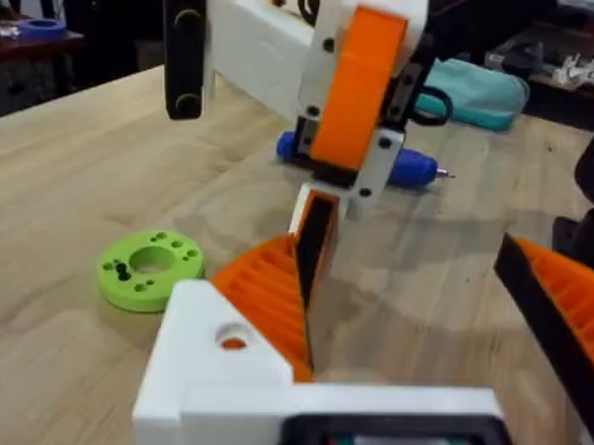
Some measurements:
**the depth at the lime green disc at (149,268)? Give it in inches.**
14.7

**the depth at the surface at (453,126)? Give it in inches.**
30.8

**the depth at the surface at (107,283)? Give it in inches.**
13.1

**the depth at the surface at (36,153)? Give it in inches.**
20.8

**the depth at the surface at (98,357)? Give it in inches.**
12.3

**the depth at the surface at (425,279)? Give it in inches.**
17.0

